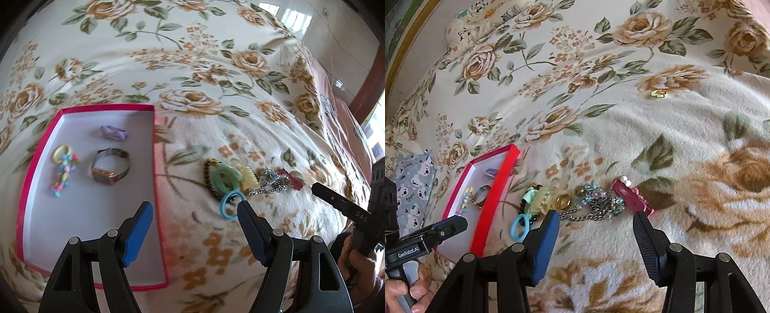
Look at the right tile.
Could you figure out which of the spot at (x=558, y=111) and the spot at (x=644, y=305) is farther away?
=> the spot at (x=558, y=111)
From the camera's viewpoint, is the pink clip at (x=630, y=197) closer in than the spot at (x=696, y=88)?
=> yes
Camera distance of the spot at (x=588, y=113)? Give it in mm.
=> 337 mm
